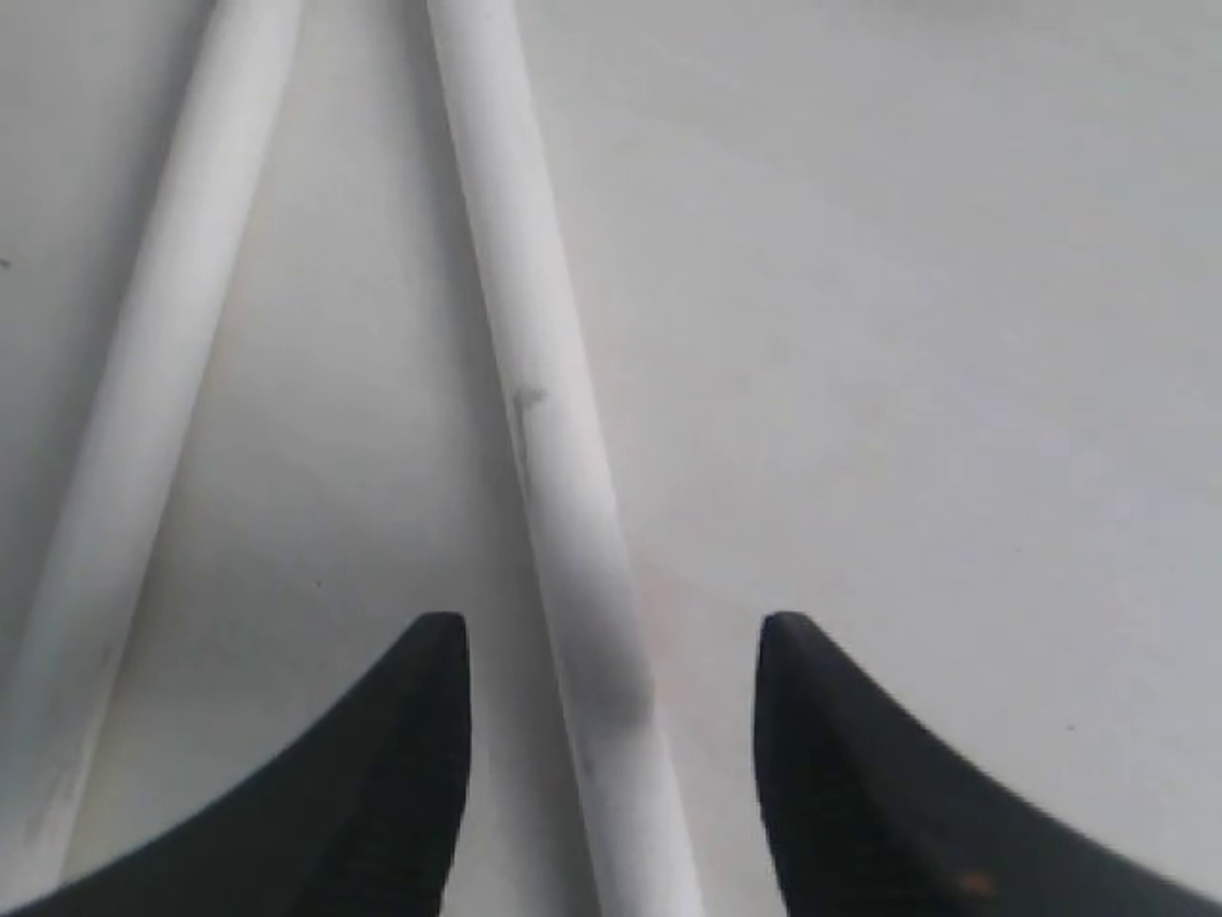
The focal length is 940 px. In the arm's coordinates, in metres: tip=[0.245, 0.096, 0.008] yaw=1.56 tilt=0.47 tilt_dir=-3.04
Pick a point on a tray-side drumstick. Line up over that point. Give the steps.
Tray-side drumstick: at (556, 478)
Going straight down, the gripper lands at: (624, 658)
Offset right in the image ≈ -0.011 m
Offset up in the image ≈ 0.027 m
Image right, in the arm's axes = (cos(yaw), sin(yaw)) = (cos(1.56), sin(1.56)) = (0.011, 1.000)
Image up, in the arm's axes = (-sin(yaw), cos(yaw)) = (-1.000, 0.011)
Move = offset right * image right + offset up * image up = -0.011 * (0.011, 1.000) + 0.027 * (-1.000, 0.011) = (-0.027, -0.011) m
Target = tip + move = (0.245, 0.096) + (-0.027, -0.011) = (0.218, 0.085) m
Length of the move = sqrt((-0.027)^2 + (-0.011)^2) = 0.029 m
Lined up already (within 0.02 m)? 0.029 >= 0.02, so no
